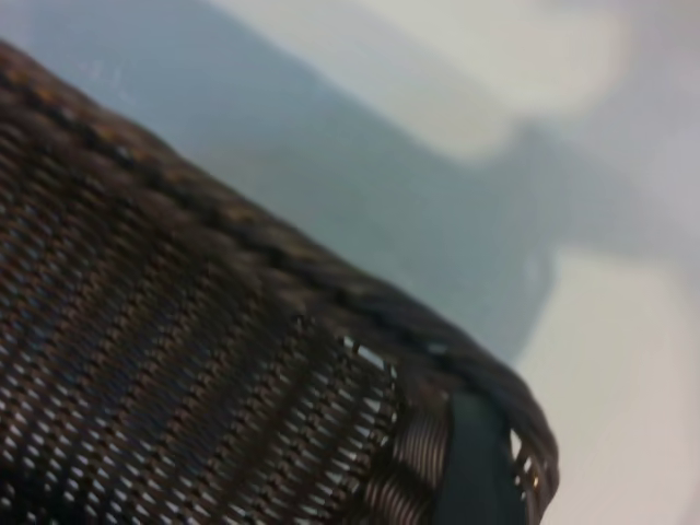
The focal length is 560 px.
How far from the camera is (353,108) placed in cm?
33.2

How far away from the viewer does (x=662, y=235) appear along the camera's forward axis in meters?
0.323

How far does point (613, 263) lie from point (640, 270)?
0.051 ft

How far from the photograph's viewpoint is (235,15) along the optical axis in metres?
0.334

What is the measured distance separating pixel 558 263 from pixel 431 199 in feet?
0.266

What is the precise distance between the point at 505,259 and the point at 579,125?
0.293ft

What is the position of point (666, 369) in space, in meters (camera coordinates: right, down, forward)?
(0.174, 0.066, 0.316)

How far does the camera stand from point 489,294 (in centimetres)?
32.4

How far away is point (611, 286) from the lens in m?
0.321

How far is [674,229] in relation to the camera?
0.322 m

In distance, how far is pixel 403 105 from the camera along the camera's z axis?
33.4cm

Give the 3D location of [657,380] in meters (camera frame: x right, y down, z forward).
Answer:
(0.169, 0.072, 0.315)

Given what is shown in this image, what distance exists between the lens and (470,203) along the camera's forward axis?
1.077ft

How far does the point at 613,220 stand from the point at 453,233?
0.091 m

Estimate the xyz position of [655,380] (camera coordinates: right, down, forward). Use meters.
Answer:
(0.168, 0.072, 0.315)

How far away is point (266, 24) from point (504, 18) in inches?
5.53

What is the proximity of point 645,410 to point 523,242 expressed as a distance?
0.373 ft

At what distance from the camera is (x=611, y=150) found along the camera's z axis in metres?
0.327
